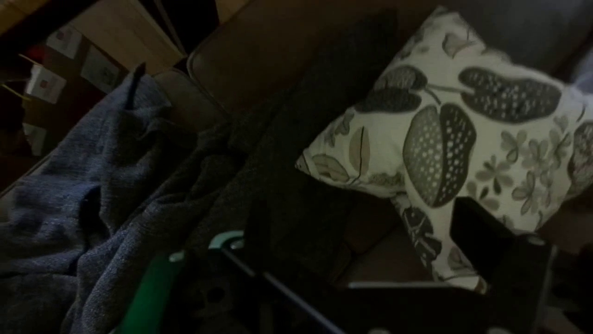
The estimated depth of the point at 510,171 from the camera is 46.8 cm.
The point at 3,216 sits 63.1 cm from the camera.
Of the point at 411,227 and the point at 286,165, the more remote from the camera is the point at 286,165.
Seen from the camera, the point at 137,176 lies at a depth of 59.2 cm.
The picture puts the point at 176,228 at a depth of 55.7 cm.
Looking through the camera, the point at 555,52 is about 76.5 cm away.
